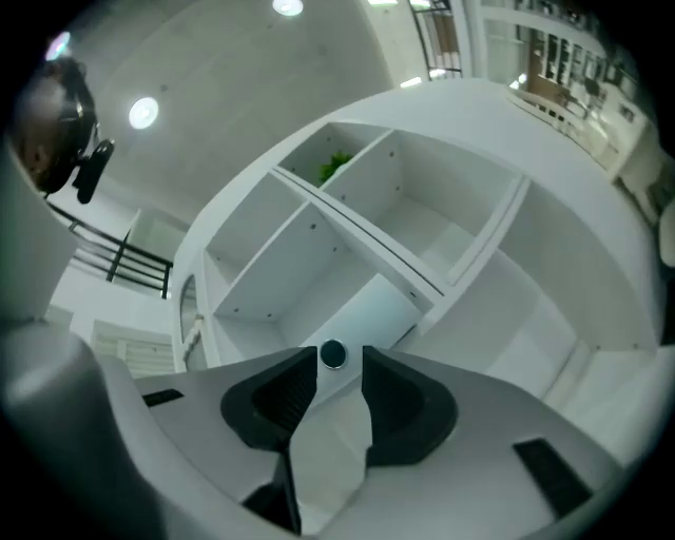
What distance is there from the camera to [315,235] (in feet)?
1.286

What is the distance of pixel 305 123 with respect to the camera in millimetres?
2462

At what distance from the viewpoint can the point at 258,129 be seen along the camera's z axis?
208.2cm

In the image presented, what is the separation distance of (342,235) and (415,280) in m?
0.239

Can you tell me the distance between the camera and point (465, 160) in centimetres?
23.6

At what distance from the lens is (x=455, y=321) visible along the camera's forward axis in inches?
13.02

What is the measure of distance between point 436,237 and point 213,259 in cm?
75.2

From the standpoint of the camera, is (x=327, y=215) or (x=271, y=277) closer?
(x=327, y=215)

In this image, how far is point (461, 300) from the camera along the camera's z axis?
34.0cm

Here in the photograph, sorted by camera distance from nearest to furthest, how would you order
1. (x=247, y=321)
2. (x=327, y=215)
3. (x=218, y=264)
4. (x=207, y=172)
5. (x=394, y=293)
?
(x=394, y=293)
(x=327, y=215)
(x=247, y=321)
(x=218, y=264)
(x=207, y=172)

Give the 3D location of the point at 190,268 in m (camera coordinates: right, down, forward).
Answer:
(-0.564, -0.003, 0.479)

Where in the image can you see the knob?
(334, 355)

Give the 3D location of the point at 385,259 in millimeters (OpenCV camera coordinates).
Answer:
(65, -13, 216)

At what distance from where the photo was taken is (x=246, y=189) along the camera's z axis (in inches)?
44.60

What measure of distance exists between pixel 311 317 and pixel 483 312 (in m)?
0.479

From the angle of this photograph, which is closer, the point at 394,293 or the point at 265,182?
the point at 394,293

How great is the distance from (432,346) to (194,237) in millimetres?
2180

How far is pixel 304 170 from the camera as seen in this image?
532 millimetres
